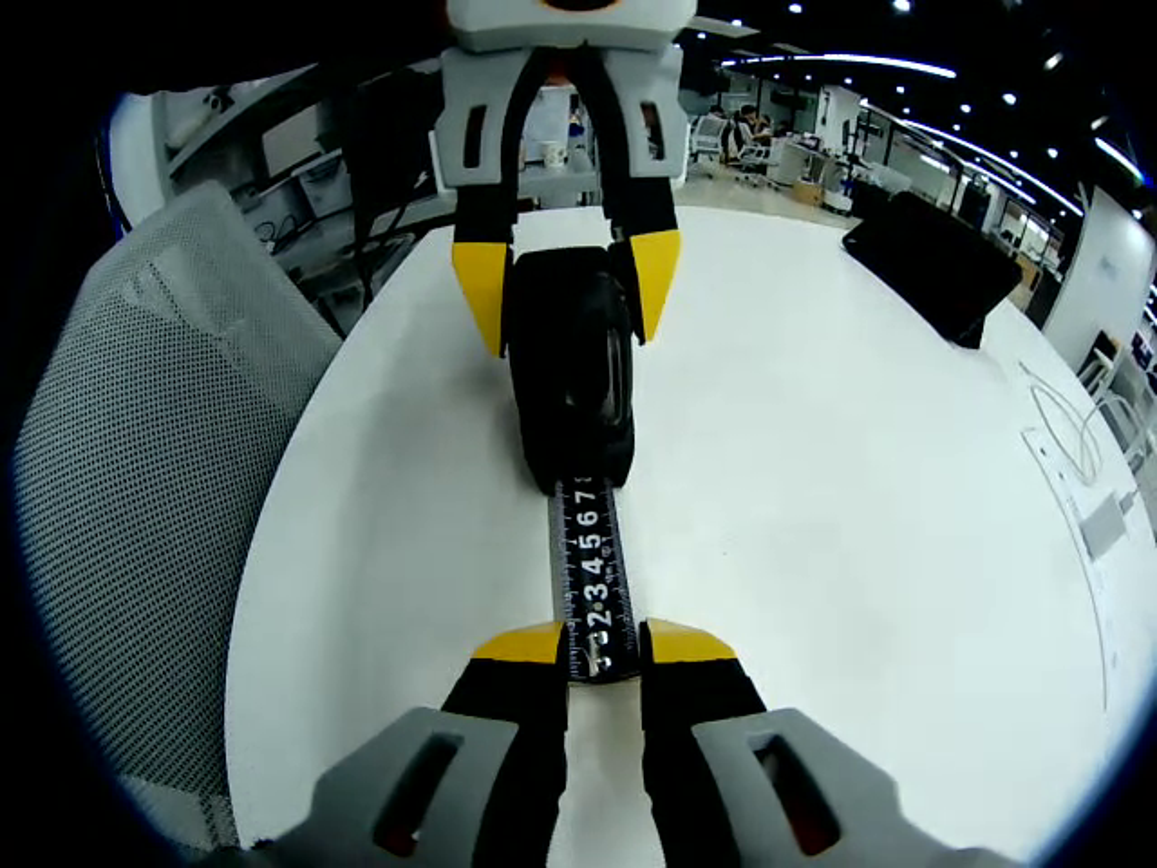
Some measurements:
Input: Is the width of the rigid black tape measure at (584, 525) above 54mm? Reply YES or NO.
Output: NO
Input: In this picture, how far from the camera is the rigid black tape measure at (584, 525), in mm?
Output: 143mm
